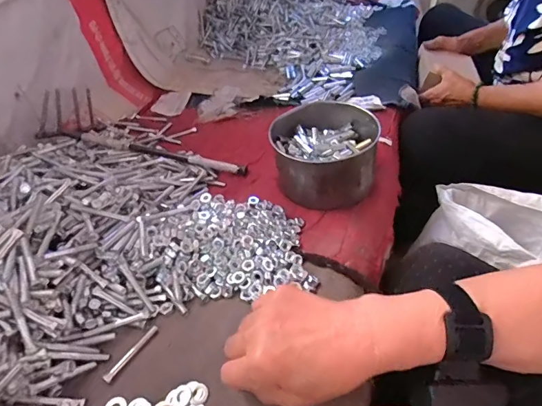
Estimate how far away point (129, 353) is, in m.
0.36
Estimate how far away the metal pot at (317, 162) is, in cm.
52.9
